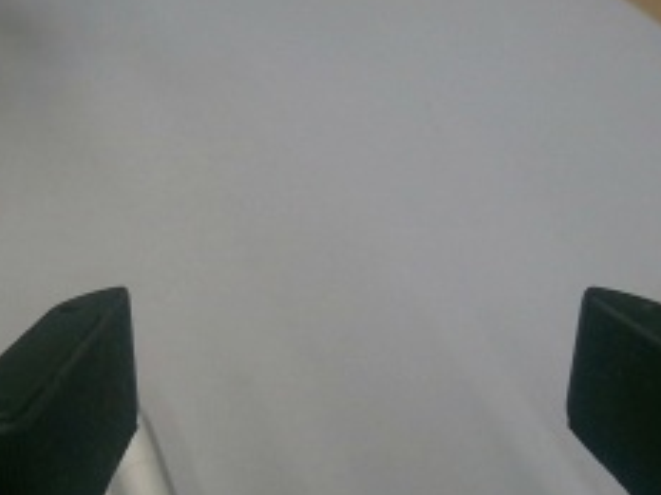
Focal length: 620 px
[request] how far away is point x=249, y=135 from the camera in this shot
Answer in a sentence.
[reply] The estimated depth of point x=249, y=135 from the camera is 30.9cm.
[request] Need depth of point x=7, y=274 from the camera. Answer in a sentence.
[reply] Point x=7, y=274 has a depth from the camera of 23.4cm.
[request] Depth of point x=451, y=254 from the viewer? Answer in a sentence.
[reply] Point x=451, y=254 appears at a camera distance of 27.4cm.
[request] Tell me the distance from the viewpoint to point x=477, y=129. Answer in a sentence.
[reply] Point x=477, y=129 lies at roughly 33.8cm from the camera.
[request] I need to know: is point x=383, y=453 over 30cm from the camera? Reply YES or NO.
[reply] NO
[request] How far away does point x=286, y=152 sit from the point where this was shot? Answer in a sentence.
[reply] In this image, the depth of point x=286, y=152 is roughly 30.4cm.
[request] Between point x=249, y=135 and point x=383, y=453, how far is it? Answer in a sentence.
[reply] In the real scene, point x=383, y=453 and point x=249, y=135 are separated by 17.2cm, point to point.
